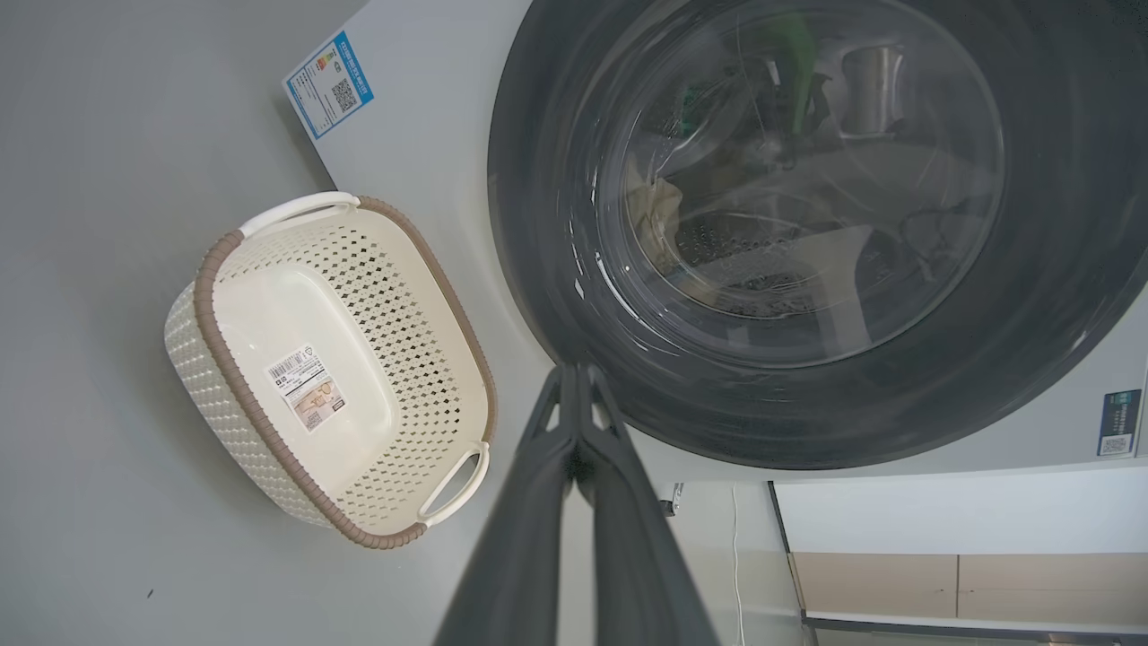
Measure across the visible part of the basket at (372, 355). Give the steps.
Real size ≈ 24.3 cm
Edges: (224, 444), (458, 304)
Apparent size = √((458 − 224)² + (444 − 304)²) = 273 px
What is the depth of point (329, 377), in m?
0.489
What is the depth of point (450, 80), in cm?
41.2
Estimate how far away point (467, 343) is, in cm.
50.5
